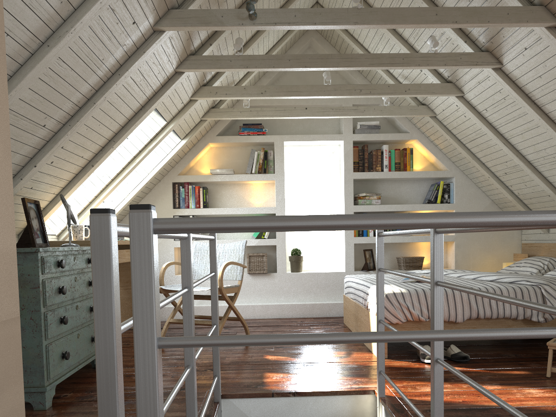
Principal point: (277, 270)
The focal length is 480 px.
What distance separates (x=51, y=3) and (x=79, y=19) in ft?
0.45

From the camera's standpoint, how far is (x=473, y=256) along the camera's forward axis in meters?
4.91

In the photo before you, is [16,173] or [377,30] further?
[377,30]

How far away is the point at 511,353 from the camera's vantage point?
10.3 ft

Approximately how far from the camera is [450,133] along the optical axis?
4.35 metres

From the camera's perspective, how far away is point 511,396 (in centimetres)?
231

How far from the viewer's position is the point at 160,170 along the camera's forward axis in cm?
434

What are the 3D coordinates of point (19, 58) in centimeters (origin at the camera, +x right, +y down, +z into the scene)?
(-101, -82, 186)

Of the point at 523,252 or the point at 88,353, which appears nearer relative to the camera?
the point at 88,353

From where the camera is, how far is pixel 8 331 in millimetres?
1486

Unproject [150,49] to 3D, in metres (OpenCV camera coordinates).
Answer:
(-0.67, -1.16, 2.50)

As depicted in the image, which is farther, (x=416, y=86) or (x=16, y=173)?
(x=416, y=86)

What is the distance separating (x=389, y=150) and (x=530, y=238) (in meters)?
1.66

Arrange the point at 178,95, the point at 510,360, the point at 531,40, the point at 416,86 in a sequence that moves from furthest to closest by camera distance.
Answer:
the point at 416,86 → the point at 178,95 → the point at 510,360 → the point at 531,40

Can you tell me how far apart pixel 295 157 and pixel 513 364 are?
122 inches

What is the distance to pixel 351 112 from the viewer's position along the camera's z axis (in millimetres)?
4263

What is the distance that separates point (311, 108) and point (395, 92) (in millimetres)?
837

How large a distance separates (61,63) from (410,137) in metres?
3.59

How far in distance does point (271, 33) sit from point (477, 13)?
1.95 m

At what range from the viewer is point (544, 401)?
223 cm

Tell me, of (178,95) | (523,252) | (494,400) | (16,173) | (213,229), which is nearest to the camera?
(213,229)

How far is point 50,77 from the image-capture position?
6.89 feet

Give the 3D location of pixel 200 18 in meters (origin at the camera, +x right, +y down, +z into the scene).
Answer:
(-0.39, -1.29, 2.44)
